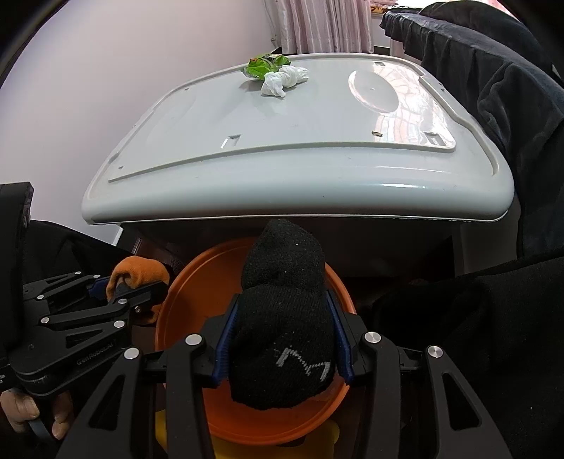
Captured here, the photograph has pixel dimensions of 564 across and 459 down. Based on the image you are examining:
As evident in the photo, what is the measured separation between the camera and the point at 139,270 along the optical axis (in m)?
0.139

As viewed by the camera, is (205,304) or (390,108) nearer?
(390,108)

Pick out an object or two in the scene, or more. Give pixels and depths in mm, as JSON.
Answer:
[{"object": "white lid", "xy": [282, 159], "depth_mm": 192}, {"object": "black sock", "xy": [282, 317], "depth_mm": 76}]

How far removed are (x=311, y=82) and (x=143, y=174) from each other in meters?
0.292

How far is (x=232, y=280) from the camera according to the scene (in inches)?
11.19

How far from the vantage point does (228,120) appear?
25.4 centimetres

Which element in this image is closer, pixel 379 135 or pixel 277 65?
pixel 379 135

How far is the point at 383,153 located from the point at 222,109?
24.9 cm

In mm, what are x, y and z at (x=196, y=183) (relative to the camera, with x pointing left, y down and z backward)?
(86, -61, -196)

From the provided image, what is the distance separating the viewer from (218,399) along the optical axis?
213 millimetres

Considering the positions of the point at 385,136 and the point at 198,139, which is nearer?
the point at 385,136

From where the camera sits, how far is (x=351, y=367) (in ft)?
0.208

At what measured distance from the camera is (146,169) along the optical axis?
0.783 ft

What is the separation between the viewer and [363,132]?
190 mm

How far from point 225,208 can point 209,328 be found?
12.5 centimetres

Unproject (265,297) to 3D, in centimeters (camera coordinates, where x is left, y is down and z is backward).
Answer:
(0.8, 2.1, -8.5)

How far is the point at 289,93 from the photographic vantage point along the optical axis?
26.6 centimetres

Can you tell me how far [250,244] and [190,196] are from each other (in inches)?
3.72
